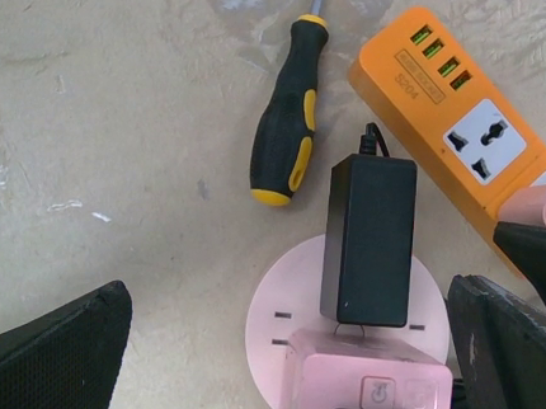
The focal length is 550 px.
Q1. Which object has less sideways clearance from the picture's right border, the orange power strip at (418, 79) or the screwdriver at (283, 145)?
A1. the orange power strip

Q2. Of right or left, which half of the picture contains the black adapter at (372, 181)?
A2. right

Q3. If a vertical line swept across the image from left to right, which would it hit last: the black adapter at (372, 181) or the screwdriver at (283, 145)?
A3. the black adapter

